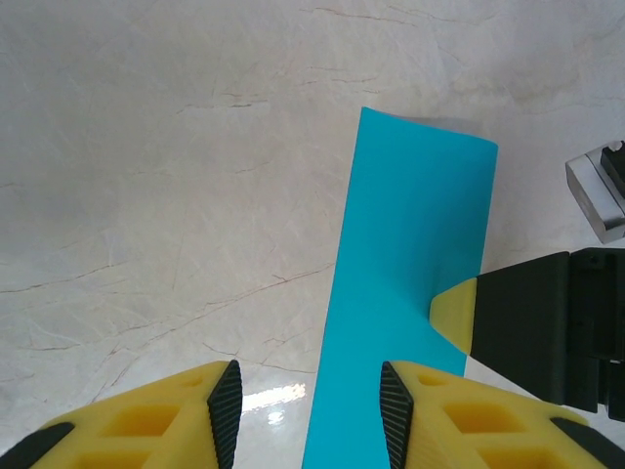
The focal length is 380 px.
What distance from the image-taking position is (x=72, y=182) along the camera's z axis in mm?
133

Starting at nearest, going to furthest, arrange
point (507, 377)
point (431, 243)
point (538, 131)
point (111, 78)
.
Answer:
1. point (111, 78)
2. point (507, 377)
3. point (431, 243)
4. point (538, 131)

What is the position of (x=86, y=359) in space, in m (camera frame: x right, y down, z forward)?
(-0.081, 0.045, 0.140)

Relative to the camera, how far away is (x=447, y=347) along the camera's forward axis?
241 mm

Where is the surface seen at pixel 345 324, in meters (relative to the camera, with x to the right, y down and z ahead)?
(0.020, 0.046, 0.200)

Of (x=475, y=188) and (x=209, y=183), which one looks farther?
(x=475, y=188)

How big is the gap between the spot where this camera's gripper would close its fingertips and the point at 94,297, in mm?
92

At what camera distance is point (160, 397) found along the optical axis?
7.1cm

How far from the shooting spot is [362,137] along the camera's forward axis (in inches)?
7.71

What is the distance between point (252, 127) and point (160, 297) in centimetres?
8.0

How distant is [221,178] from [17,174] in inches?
2.73

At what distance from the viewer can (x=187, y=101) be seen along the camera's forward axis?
15.1 centimetres

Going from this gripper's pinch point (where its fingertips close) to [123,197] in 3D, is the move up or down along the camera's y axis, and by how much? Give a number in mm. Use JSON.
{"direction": "up", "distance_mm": 49}

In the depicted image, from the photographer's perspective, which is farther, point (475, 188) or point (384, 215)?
point (475, 188)

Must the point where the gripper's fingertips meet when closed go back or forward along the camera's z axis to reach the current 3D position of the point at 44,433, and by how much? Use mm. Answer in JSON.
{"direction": "back", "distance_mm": 33}

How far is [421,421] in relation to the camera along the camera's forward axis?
6.3 cm

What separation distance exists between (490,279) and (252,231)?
0.109 m

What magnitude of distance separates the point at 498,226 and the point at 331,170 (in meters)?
0.142

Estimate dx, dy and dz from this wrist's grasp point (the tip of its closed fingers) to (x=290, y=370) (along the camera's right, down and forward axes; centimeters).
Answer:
(-0.9, 3.0, 9.2)

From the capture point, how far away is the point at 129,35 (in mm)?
138

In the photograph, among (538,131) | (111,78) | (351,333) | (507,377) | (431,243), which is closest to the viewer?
(111,78)

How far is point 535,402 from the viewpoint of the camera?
6.7 cm

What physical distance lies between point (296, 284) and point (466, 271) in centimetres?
12.4

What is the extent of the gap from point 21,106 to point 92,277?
0.201 ft

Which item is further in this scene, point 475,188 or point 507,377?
point 475,188

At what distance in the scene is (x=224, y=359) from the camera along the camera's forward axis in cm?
16.7

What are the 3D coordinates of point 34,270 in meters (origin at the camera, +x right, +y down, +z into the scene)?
(-0.093, 0.012, 0.129)
